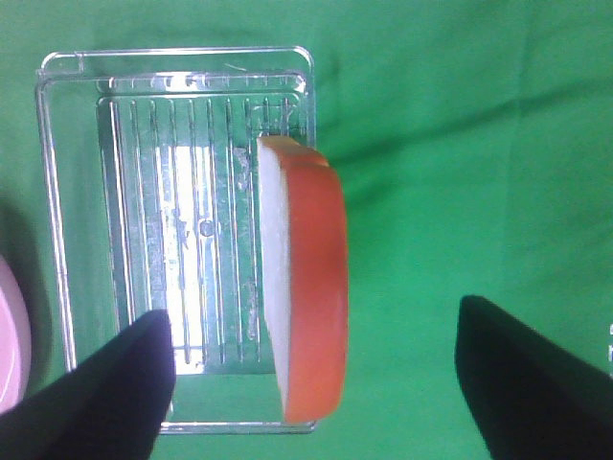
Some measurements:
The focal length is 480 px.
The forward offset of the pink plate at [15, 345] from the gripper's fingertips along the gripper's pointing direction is 13.2 cm.
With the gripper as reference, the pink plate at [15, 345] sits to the left.
